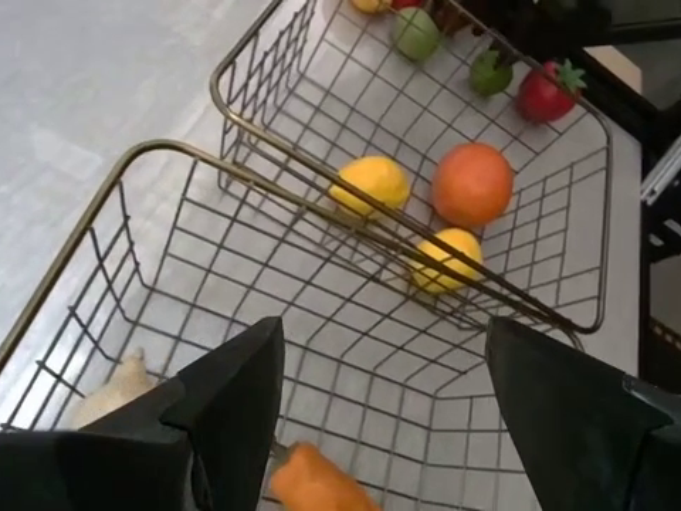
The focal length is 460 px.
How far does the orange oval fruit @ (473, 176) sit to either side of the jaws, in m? Right by 0.101 meters.
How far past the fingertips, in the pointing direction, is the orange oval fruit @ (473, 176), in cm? Roughly 30.2 centimeters.
